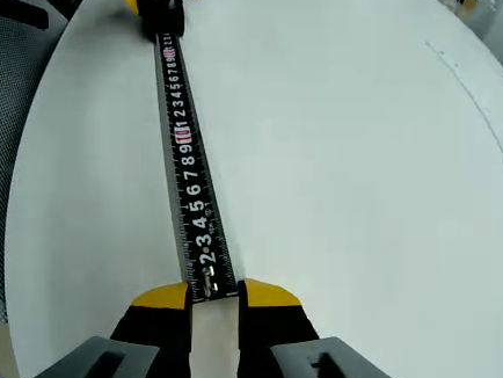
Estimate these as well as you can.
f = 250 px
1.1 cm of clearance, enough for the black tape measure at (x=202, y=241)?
no
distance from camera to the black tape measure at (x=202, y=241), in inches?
5.0 in
